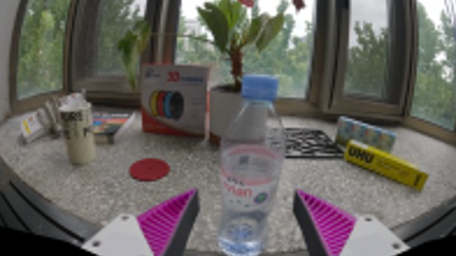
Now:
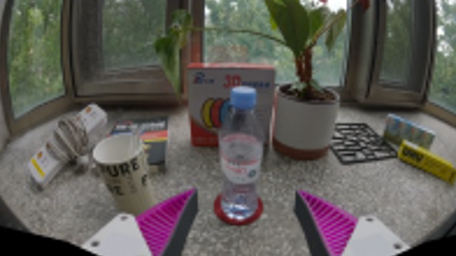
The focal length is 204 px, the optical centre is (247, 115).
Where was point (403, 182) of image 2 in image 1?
[339, 180]
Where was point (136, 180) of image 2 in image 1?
[79, 128]
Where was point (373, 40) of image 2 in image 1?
[334, 50]
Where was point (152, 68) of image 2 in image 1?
hidden
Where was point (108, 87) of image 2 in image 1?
[95, 85]
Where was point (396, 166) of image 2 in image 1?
[338, 166]
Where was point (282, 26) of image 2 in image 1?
[213, 29]
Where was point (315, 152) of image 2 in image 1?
hidden
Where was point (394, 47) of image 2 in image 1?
[365, 59]
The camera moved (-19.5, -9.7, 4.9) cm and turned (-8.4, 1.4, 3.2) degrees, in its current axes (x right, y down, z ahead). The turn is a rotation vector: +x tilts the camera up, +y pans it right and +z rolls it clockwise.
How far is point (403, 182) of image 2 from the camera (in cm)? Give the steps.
Match in image 1: (339, 180)
Lens distortion: too large to triangulate
Depth ≈ 37.7 cm
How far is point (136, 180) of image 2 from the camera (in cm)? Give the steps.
Match in image 1: (79, 128)
Lens distortion: too large to triangulate
Depth ≈ 26.2 cm
